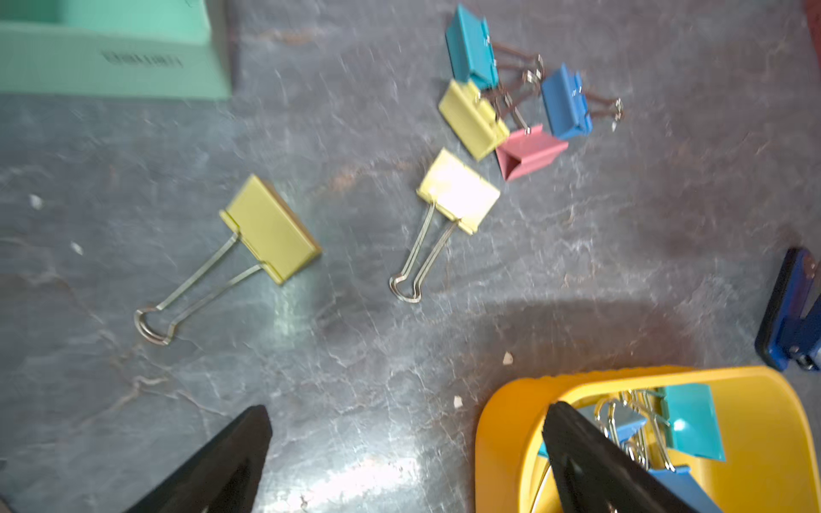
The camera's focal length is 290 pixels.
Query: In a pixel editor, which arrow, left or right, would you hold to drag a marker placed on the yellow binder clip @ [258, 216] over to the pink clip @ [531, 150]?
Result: right
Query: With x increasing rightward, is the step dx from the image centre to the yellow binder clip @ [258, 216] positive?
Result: no
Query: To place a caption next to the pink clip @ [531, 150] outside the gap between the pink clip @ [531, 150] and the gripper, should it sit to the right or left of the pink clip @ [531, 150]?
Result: right
